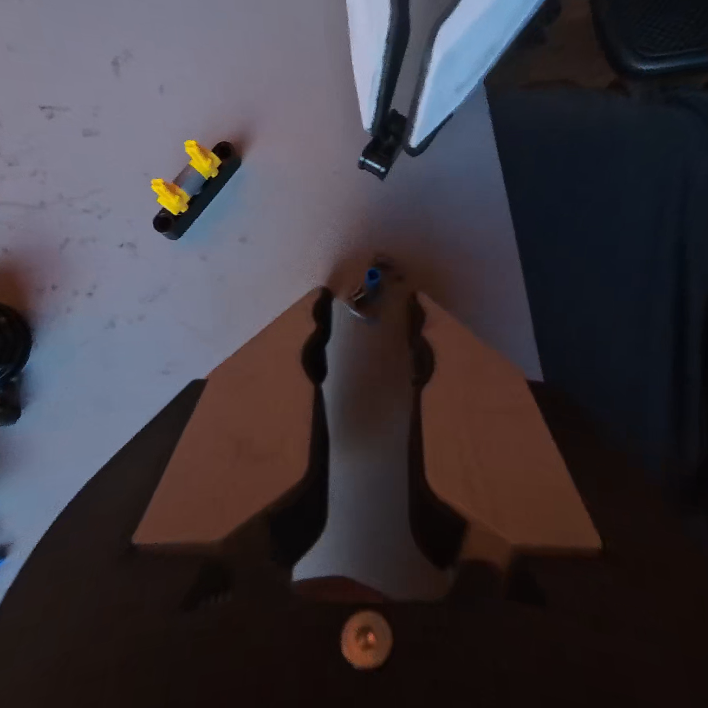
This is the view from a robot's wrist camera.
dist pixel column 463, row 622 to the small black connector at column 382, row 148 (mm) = 112
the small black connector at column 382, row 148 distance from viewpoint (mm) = 120
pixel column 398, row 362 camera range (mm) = 153
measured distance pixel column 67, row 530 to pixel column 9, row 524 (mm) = 114
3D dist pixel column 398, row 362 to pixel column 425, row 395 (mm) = 62
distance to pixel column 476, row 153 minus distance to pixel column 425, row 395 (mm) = 65
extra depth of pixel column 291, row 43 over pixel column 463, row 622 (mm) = 108
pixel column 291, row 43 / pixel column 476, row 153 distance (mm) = 82
